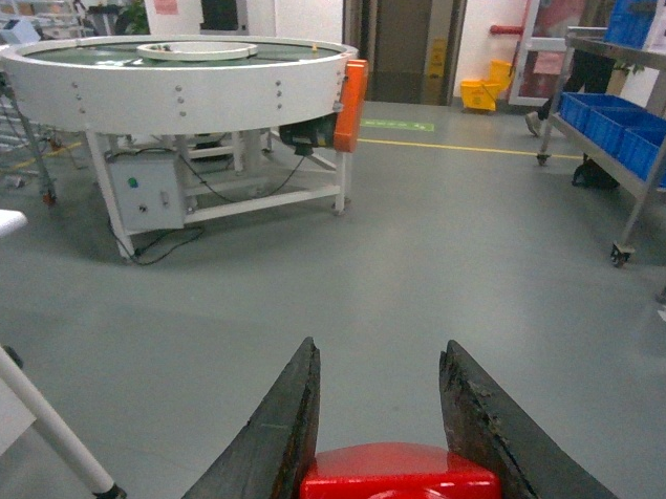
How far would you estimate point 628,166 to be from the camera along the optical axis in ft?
6.767

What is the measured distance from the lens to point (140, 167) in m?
1.737

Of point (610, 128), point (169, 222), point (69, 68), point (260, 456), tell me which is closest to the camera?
point (260, 456)

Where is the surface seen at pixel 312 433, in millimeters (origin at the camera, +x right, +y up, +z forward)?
(-4, -34, 77)

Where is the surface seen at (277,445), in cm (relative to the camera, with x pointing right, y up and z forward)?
(-0.9, -3.1, 6.5)

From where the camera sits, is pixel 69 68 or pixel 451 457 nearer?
pixel 451 457

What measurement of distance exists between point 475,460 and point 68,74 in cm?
189.6

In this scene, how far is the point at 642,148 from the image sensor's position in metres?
1.963

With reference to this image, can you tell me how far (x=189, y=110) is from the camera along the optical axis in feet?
5.233

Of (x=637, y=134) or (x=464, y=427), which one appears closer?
(x=464, y=427)

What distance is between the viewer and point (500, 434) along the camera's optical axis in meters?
0.068

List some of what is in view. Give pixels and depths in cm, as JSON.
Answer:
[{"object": "red block", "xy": [400, 476], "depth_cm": 6.5}, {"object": "shelf", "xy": [623, 176], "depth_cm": 202.4}]

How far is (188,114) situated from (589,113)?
2301 mm

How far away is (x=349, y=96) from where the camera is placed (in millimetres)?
2016

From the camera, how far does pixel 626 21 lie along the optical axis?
2467 millimetres

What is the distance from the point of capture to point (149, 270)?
6.228 ft

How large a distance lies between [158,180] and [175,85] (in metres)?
0.418

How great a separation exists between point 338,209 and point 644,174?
1493 millimetres
